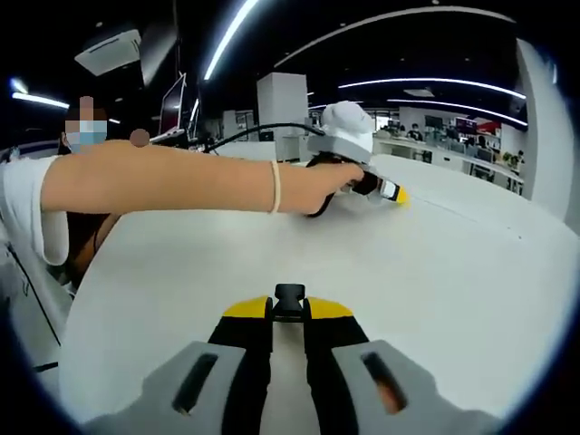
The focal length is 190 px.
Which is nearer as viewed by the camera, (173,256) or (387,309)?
(387,309)

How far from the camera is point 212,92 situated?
447.2 centimetres

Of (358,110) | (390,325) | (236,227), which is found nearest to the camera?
(390,325)

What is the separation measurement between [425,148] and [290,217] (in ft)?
7.82

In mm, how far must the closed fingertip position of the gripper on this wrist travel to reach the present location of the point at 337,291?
33

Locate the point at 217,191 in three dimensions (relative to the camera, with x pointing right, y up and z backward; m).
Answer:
(-0.062, 0.022, -0.157)

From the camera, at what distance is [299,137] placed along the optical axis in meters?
3.83

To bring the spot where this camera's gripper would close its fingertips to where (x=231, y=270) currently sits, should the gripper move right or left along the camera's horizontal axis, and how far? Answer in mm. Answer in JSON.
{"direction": "left", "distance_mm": 68}

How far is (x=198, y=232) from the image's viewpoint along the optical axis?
0.25m

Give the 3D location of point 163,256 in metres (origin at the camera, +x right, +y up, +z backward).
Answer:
(-0.159, -0.050, -0.201)

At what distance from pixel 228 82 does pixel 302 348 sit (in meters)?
6.14

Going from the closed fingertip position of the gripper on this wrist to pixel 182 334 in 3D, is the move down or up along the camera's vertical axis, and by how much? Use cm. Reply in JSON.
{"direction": "down", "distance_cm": 3.3}

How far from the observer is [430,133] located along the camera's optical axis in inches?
149.28

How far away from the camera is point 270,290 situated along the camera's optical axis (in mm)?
152

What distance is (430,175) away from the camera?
0.51 m

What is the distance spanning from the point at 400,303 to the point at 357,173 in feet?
0.53

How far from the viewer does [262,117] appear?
470.5 cm

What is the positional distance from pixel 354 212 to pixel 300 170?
12.7 cm

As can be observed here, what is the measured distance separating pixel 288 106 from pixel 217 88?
237.0 cm

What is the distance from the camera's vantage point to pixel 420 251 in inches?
6.84

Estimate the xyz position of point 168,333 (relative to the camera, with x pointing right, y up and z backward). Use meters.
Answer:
(-0.094, -0.091, -0.105)

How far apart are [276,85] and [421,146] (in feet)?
12.29

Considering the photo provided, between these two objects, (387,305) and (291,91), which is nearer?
(387,305)

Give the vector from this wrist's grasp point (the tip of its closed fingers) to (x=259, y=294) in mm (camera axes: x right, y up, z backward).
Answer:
(-36, -9, -21)

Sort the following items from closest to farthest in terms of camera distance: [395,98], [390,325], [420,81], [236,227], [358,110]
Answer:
[390,325], [358,110], [236,227], [420,81], [395,98]

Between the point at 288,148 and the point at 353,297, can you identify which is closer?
the point at 353,297

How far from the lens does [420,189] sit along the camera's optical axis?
365mm
